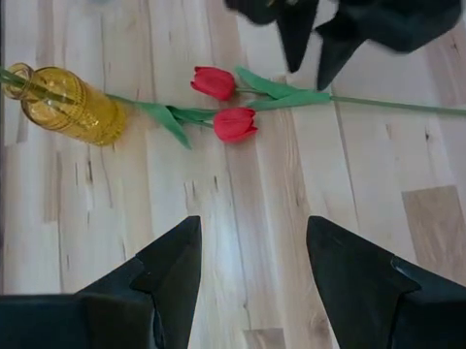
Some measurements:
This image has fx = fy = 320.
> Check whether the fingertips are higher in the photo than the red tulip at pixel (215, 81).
No
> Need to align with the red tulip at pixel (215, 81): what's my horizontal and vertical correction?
Left 2.2 centimetres and up 3.7 centimetres
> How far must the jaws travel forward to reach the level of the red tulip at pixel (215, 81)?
25.6 centimetres
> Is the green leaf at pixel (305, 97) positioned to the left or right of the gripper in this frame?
Right
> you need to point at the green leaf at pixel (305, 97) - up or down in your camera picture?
Up
